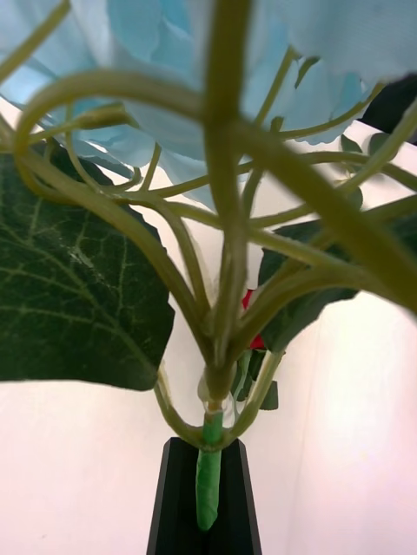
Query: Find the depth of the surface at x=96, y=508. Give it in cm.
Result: About 34.6 cm.
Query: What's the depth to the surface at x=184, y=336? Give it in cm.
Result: The camera is 38.7 cm from the surface at x=184, y=336.
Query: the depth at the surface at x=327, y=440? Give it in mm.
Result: I'd estimate 432 mm.
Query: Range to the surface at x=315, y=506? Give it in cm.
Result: Roughly 42.1 cm.
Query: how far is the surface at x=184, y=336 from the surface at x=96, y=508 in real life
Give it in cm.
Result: Close to 19.6 cm.
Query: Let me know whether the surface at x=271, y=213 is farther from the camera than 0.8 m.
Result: No
